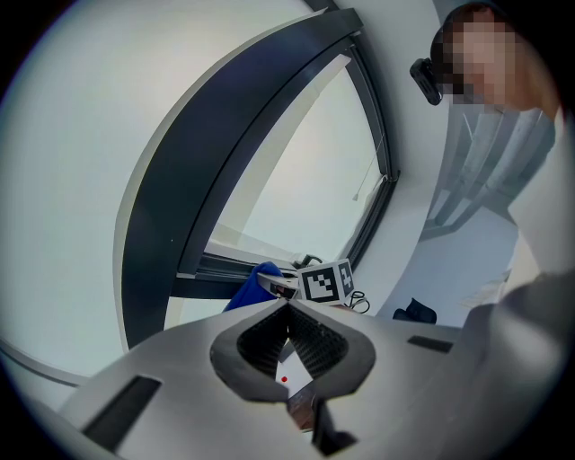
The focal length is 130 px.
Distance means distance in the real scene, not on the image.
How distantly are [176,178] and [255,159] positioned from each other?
0.188m

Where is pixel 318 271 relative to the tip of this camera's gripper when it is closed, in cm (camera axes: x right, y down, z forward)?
(4.1, 0.8, 9.0)

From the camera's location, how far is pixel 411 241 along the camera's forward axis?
614mm

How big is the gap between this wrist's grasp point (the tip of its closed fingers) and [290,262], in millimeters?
388

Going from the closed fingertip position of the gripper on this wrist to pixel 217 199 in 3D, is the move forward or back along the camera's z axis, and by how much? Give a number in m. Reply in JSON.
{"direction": "forward", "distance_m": 0.075}

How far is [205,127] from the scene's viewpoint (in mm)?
117

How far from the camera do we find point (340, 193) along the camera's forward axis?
1.732 ft

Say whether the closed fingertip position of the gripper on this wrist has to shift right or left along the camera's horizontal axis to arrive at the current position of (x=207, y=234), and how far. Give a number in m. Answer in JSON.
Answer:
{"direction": "left", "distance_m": 0.129}

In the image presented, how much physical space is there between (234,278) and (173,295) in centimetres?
12.6

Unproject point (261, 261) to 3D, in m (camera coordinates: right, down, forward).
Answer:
(-0.066, 0.082, 0.361)

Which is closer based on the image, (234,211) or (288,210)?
(234,211)

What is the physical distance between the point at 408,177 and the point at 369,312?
0.907 meters

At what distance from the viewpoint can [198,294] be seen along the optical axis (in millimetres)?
231

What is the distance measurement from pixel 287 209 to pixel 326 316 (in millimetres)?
338

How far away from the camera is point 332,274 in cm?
19.1

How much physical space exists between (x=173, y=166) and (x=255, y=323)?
6.61 inches

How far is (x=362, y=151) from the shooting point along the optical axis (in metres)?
0.521

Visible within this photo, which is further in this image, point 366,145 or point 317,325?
point 366,145

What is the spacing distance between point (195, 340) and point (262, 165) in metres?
0.316

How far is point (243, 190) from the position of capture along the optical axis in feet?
0.940

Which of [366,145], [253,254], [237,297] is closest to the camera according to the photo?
[237,297]

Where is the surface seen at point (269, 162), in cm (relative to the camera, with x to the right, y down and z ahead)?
(-4.0, -16.2, 29.5)

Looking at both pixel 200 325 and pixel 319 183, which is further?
pixel 319 183

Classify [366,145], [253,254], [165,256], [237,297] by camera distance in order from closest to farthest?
[165,256] < [237,297] < [253,254] < [366,145]

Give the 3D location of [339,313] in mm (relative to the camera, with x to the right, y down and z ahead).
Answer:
(36, 55, 80)

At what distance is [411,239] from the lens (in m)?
0.613

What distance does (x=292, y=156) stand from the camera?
32.7cm
